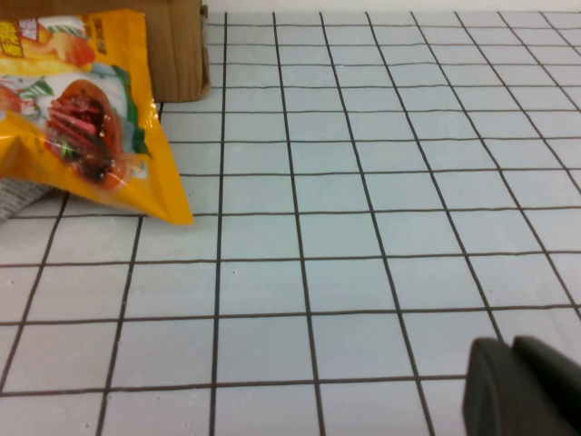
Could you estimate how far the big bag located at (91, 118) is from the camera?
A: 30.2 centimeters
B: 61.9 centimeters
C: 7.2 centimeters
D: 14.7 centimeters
A
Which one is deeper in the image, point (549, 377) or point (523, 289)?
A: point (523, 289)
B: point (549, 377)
A
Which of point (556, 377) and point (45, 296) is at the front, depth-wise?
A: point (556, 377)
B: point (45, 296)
A
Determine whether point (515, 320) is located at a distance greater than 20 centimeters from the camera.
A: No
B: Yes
B
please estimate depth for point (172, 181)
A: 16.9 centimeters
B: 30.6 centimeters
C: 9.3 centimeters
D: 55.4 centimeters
B
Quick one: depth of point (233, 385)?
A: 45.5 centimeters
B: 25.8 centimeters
B
